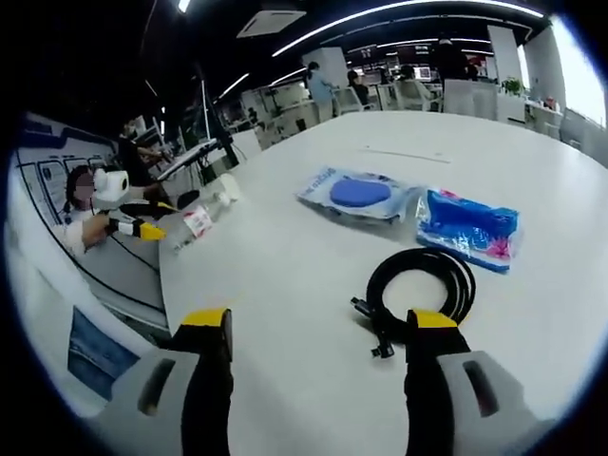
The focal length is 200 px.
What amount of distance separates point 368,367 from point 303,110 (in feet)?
16.340

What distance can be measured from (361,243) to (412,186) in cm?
12.8

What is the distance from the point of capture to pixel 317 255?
0.253m

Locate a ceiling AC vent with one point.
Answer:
(275, 21)

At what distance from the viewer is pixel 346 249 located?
24.6 centimetres

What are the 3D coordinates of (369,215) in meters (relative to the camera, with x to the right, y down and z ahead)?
(0.070, -0.007, 0.256)

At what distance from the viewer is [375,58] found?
249.1cm

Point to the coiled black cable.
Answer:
[418,285]

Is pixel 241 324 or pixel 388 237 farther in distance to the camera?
pixel 388 237

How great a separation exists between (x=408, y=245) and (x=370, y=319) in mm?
108

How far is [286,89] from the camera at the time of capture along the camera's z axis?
181.48 inches

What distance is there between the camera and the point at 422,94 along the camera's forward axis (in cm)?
196.5

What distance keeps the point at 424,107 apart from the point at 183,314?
296.8 cm

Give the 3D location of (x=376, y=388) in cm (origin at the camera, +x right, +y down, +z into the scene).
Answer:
(4.8, 13.2, 11.1)

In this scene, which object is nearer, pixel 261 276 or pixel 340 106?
pixel 261 276

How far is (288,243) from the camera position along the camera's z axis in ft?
0.940

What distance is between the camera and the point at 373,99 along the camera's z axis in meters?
2.790

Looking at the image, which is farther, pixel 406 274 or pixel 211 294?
pixel 211 294

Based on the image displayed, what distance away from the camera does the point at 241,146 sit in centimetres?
207.1
